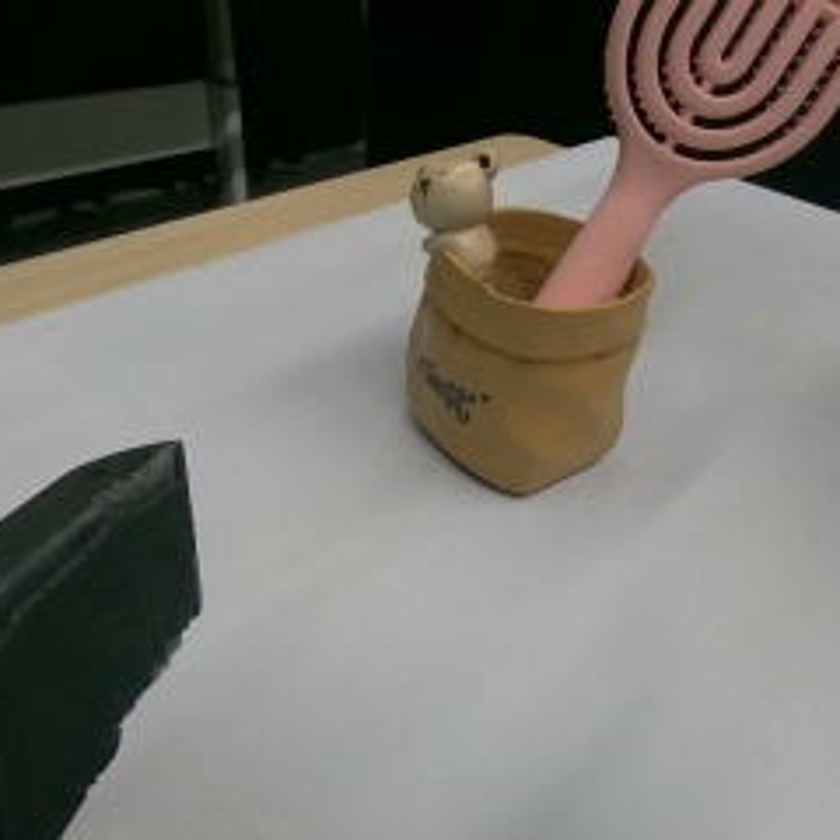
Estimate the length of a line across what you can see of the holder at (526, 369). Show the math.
True size ~ 10.3 cm
Opposite edges: (492, 483), (555, 214)
Apparent size = sqrt((555 - 492)**2 + (483 - 214)**2) = 276 px
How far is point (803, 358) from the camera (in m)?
0.381
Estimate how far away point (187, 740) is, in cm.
18.9
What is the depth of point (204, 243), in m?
0.453
